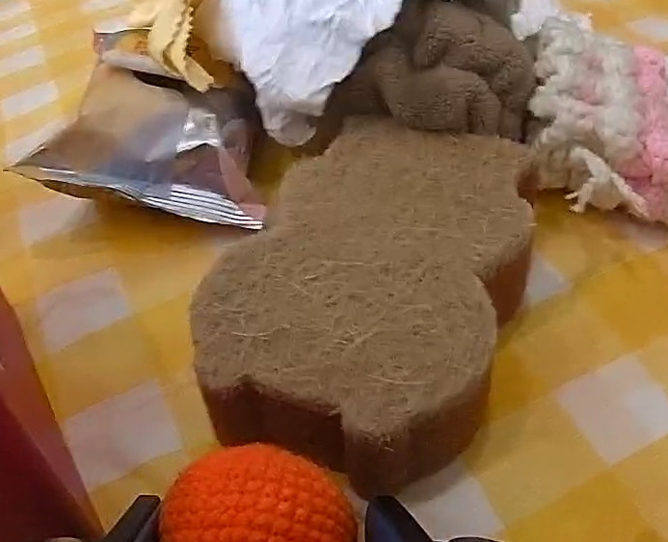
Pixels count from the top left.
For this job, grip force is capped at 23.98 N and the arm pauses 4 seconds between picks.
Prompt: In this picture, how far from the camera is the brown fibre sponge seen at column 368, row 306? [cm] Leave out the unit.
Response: 17.2

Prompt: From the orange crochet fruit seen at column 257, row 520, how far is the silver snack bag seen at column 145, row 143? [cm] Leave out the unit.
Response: 15.0

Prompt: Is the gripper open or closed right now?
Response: Open, around something

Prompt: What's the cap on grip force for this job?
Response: 23.98 N

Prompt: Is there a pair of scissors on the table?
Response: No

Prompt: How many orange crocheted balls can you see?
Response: Just one

